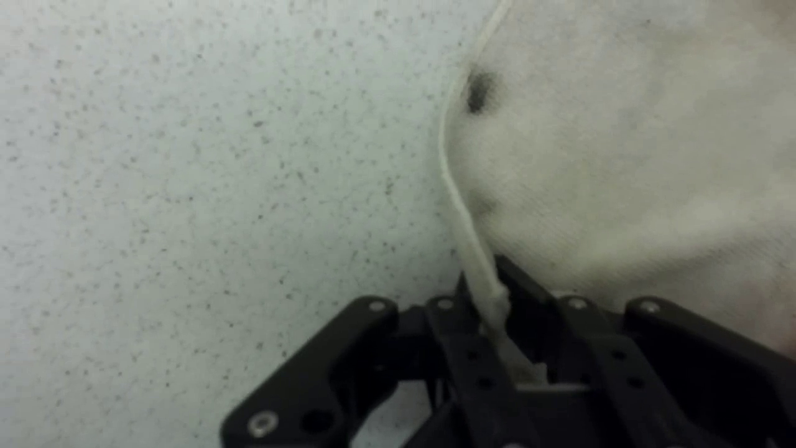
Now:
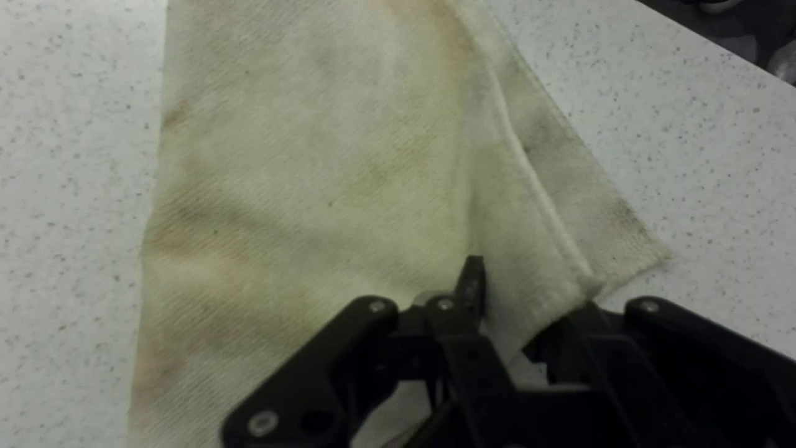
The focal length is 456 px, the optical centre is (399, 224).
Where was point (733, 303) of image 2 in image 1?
out of view
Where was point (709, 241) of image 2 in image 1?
out of view
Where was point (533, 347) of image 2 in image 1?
on the gripper
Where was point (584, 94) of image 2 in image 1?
out of view
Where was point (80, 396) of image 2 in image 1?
hidden
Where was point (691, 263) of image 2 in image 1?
out of view
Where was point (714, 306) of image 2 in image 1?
out of view
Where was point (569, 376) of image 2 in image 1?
on the gripper
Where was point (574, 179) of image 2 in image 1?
out of view
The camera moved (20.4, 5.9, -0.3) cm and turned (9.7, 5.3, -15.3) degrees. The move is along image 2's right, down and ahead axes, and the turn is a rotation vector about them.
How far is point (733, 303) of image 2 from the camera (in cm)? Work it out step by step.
Match in image 1: out of view, so can't triangulate
Depth by eye ≈ 21.2 cm
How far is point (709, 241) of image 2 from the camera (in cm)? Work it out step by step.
Match in image 1: out of view, so can't triangulate
Depth by eye ≈ 20.8 cm
